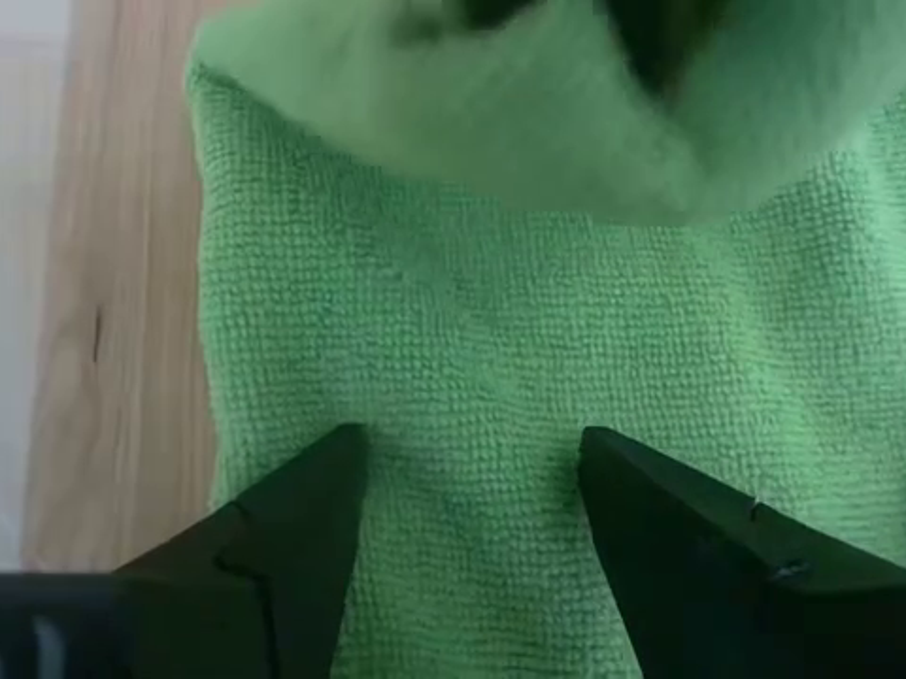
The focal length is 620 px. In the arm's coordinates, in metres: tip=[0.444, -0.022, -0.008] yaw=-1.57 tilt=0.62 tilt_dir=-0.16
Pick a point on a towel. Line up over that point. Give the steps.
Towel: pixel (467, 359)
Spot straight below the gripper: (472, 446)
Gap right in the image: about -0.001 m
Gap up in the image: about 0.016 m
Image right, in the arm's axes = (cos(yaw), sin(yaw)) = (cos(-1.57), sin(-1.57)) = (0.001, -1.000)
Image up, in the arm's axes = (-sin(yaw), cos(yaw)) = (1.000, 0.001)
Move = gap right * image right + gap up * image up = -0.001 * (0.001, -1.000) + 0.016 * (1.000, 0.001) = (0.016, 0.001) m
New position = tip + move = (0.444, -0.022) + (0.016, 0.001) = (0.460, -0.021) m
Distance to move = sqrt(0.016^2 + 0.001^2) = 0.016 m
Lined up already (within 0.02 m)? 0.016 < 0.02, so yes
